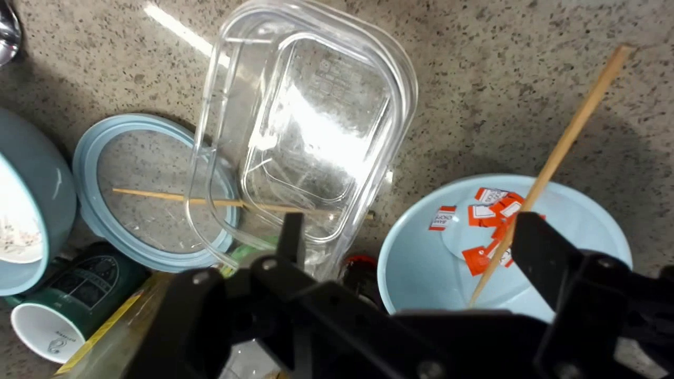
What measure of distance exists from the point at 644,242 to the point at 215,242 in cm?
41.2

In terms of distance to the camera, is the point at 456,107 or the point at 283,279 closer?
the point at 283,279

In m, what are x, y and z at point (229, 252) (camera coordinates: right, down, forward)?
(-0.120, 0.068, 0.423)

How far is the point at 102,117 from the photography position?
394mm

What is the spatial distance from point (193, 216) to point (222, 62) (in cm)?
16.5

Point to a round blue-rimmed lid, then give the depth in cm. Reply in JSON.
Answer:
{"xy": [86, 163], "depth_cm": 41.0}

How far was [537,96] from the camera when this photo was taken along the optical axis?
0.310m

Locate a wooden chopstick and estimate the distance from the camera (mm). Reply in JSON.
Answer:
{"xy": [571, 131], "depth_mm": 221}

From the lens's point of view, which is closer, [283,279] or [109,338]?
[283,279]

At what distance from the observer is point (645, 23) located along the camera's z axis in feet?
0.903

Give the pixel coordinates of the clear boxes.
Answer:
(328, 78)

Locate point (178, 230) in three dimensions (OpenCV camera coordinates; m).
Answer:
(-0.183, 0.045, 0.439)

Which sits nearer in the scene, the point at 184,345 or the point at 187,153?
the point at 184,345

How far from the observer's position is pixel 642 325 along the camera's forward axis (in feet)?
0.375

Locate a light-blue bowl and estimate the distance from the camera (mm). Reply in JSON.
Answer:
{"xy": [416, 257], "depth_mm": 366}

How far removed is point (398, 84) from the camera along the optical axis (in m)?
0.315

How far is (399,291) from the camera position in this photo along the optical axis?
0.355 metres

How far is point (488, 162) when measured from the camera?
341 millimetres

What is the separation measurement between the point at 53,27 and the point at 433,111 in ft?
1.173

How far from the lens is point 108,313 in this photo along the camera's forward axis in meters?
0.412

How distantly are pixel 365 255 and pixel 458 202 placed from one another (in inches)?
4.52
